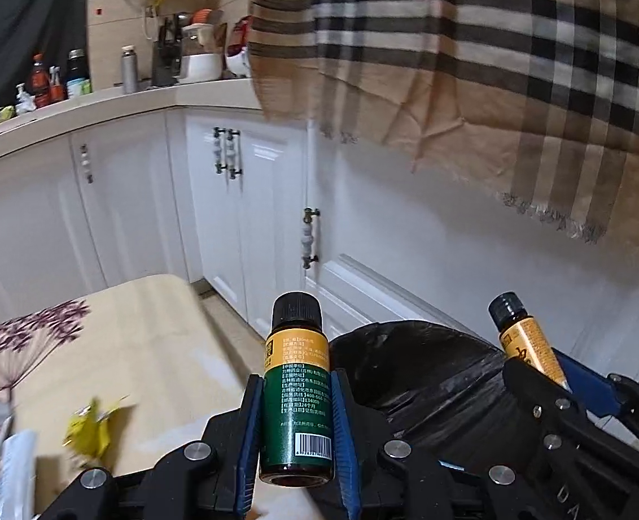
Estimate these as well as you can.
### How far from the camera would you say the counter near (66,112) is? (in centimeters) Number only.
67.2

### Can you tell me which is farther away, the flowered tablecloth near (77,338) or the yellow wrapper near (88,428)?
flowered tablecloth

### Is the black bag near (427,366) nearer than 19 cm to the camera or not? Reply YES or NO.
NO.

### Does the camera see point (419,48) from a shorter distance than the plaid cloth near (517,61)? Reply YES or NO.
NO.

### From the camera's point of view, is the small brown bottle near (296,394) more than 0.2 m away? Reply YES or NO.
NO.

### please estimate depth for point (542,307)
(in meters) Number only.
0.338

